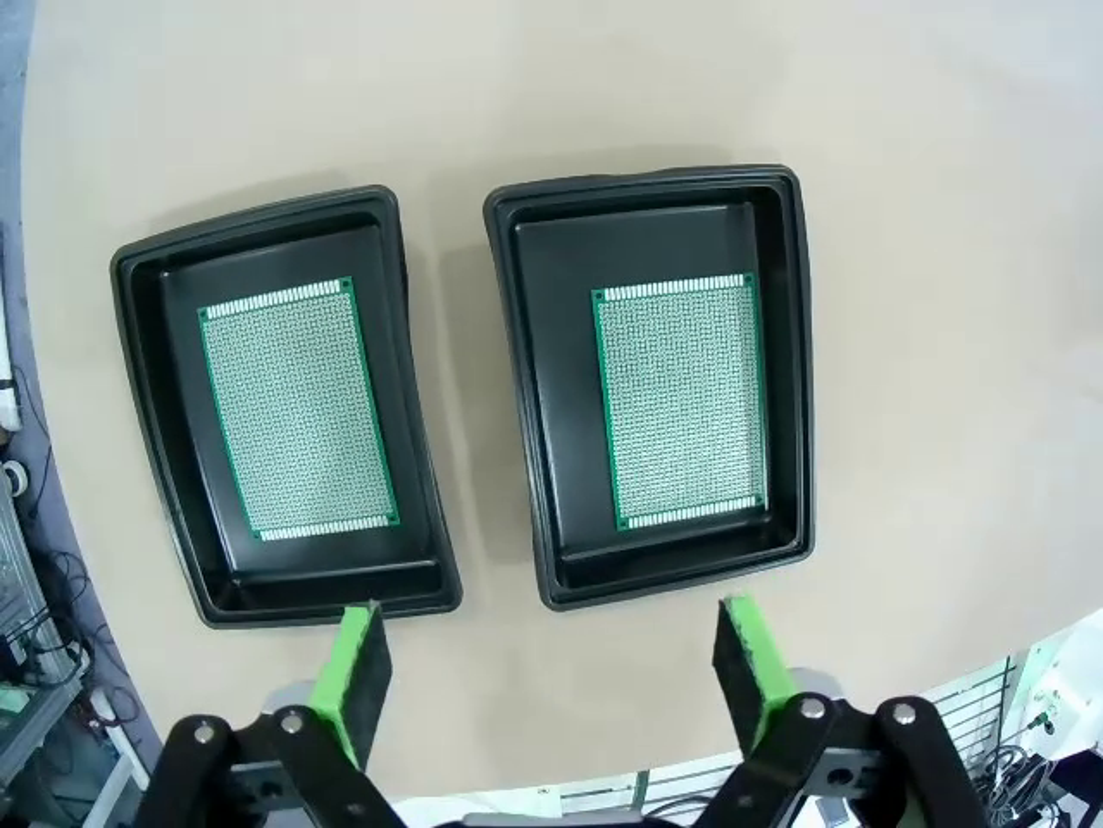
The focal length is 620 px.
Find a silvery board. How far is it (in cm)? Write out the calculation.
Location: (681, 402)
Edges: (672, 282), (697, 519)
Size in the image = √((697 - 672)² + (519 - 282)²) = 238 px
Physical size ≈ 12.0 cm
Distance = focal length · physical size / size in the image = 620 · 12.0 / 238 = 31.3 cm
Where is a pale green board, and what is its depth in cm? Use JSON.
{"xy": [295, 409], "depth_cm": 27.2}
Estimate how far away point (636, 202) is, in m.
0.258
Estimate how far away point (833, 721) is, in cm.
8.8
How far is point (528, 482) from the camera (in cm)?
29.7
